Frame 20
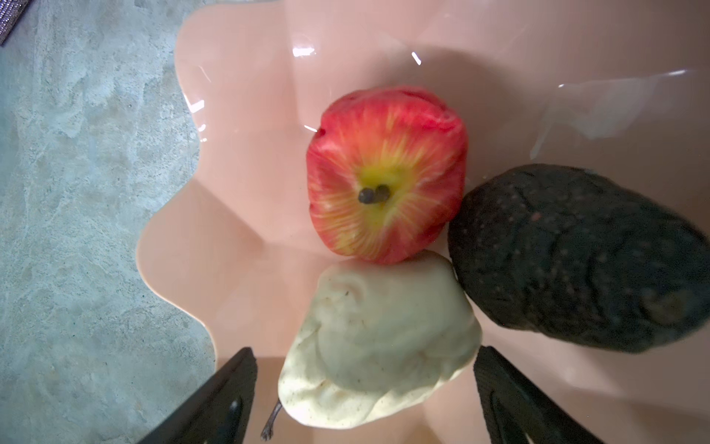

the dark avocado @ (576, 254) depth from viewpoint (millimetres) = 63
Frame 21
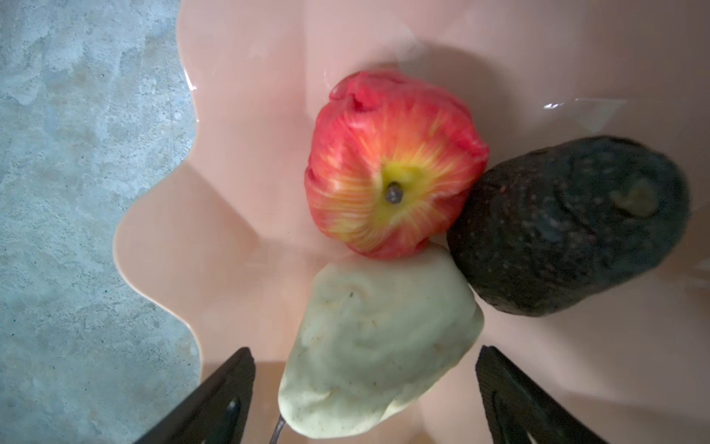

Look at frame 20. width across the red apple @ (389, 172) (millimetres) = 56
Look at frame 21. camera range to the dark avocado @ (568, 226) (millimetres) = 69
